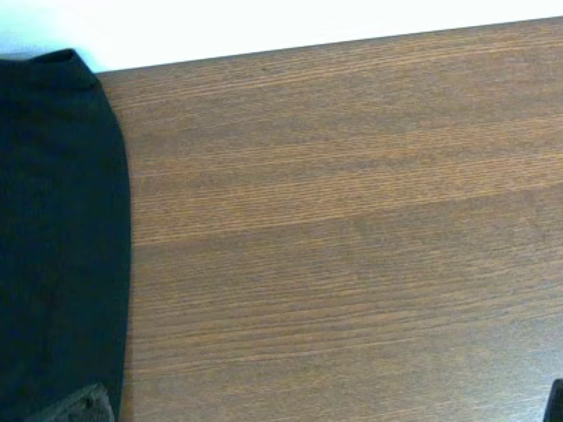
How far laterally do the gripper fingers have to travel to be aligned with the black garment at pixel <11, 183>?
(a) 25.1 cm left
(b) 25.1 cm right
(a)
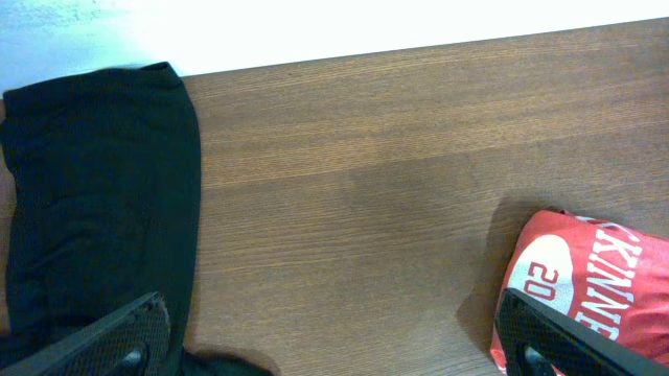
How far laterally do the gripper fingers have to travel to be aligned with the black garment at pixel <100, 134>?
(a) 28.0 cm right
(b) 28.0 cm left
(b)
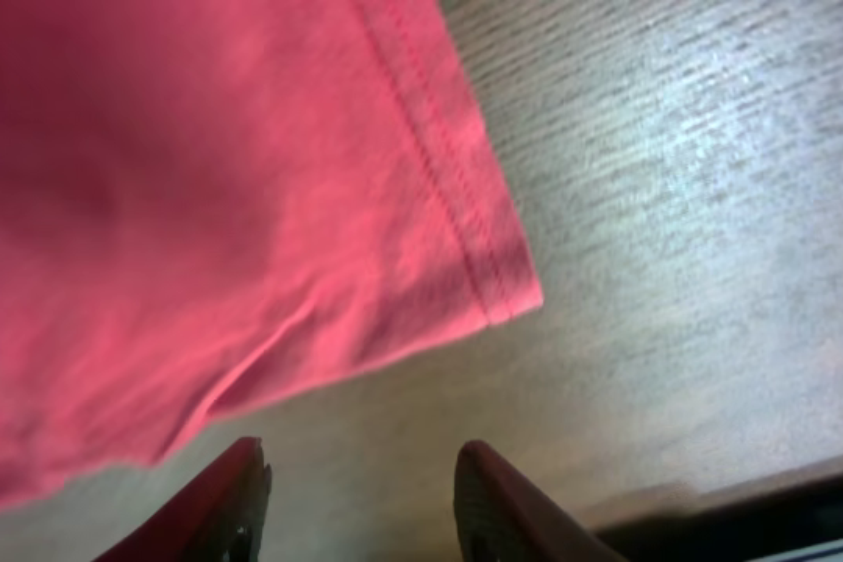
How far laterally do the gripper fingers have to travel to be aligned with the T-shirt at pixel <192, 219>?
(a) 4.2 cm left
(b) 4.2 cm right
(a)
